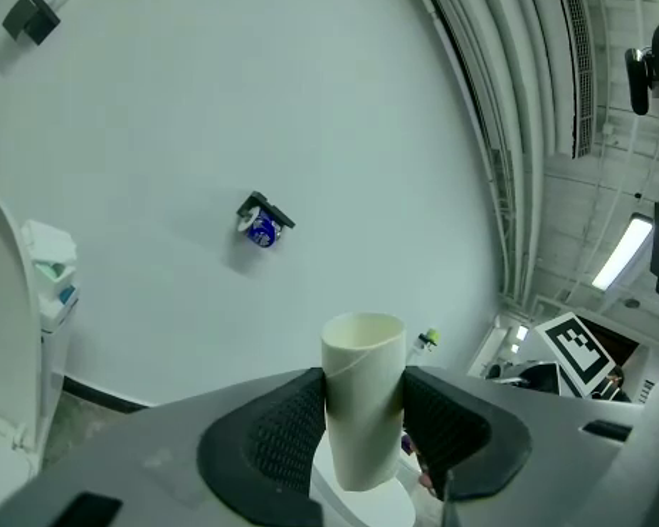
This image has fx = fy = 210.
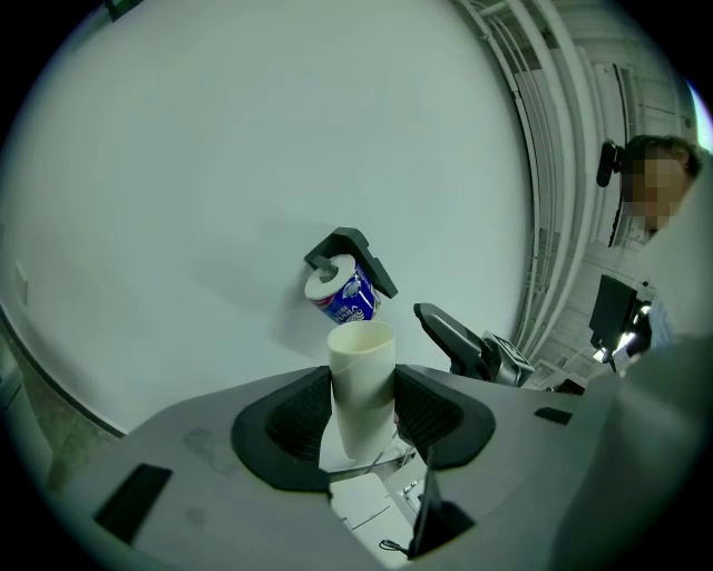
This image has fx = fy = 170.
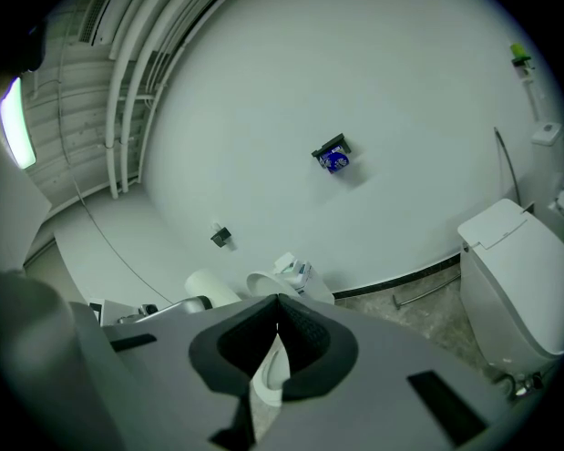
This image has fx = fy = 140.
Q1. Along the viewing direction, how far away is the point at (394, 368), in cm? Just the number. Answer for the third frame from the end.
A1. 8.5

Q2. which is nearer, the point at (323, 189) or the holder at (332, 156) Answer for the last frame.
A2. holder at (332, 156)

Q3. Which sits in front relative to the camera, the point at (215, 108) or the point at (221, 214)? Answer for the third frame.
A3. point at (215, 108)

